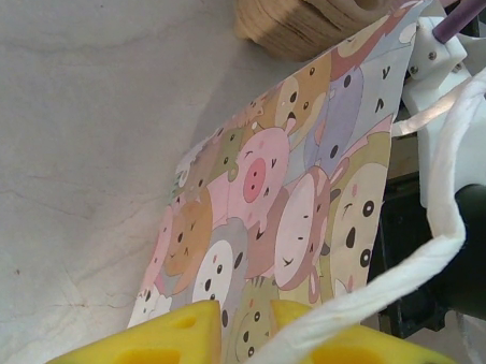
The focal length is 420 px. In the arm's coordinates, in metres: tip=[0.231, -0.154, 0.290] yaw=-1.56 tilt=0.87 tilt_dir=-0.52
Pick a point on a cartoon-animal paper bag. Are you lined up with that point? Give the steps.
Cartoon-animal paper bag: at (281, 216)
Going straight down, the gripper lands at: (58, 293)
Offset right in the picture: about 0.060 m
Offset up in the picture: about 0.037 m
Picture right, in the arm's axes = (cos(yaw), sin(yaw)) = (cos(-1.56), sin(-1.56)) = (0.011, -1.000)
Picture up, in the arm's axes = (-sin(yaw), cos(yaw)) = (1.000, 0.011)
Move = offset right * picture right + offset up * picture up = 0.060 * (0.011, -1.000) + 0.037 * (1.000, 0.011) = (0.038, -0.060) m
New position = tip + move = (0.231, -0.154) + (0.038, -0.060) = (0.269, -0.214) m
Length of the move = sqrt(0.038^2 + (-0.060)^2) = 0.071 m
Lined up (within 0.02 m)? 0.071 >= 0.02, so no
